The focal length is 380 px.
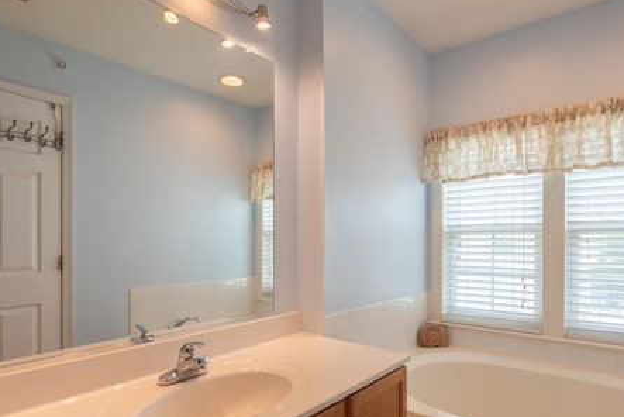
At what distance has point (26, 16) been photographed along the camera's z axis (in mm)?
1192

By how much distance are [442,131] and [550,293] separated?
4.07 ft

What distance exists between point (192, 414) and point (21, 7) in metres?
1.28

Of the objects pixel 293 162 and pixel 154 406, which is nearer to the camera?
pixel 154 406

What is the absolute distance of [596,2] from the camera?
2.07 m

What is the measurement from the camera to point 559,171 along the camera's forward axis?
6.72 ft

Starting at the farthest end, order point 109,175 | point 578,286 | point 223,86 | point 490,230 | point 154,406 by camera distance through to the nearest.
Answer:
point 490,230 > point 578,286 > point 223,86 > point 109,175 > point 154,406

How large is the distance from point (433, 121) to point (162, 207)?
1969 millimetres

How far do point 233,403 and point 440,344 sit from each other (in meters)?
1.64

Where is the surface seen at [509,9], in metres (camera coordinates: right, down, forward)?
(1.14, -1.14, 2.18)

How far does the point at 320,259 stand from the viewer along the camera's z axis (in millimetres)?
1784

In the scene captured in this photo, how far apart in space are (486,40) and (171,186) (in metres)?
2.18

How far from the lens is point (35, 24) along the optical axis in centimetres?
121

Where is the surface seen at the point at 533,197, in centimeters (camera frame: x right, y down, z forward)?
(138, -6, 224)

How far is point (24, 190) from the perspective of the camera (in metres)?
1.15

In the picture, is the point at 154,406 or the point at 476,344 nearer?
the point at 154,406

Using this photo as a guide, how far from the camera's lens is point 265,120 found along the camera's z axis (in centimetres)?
181

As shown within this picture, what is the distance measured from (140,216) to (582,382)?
2282 millimetres

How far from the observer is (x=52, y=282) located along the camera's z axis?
3.91ft

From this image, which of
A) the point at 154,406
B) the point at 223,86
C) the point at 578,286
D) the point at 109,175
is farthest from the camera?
the point at 578,286

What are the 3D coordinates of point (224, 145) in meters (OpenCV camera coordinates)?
(-0.37, -0.26, 1.72)

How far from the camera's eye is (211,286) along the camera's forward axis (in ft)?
5.19

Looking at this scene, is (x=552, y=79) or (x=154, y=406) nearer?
(x=154, y=406)
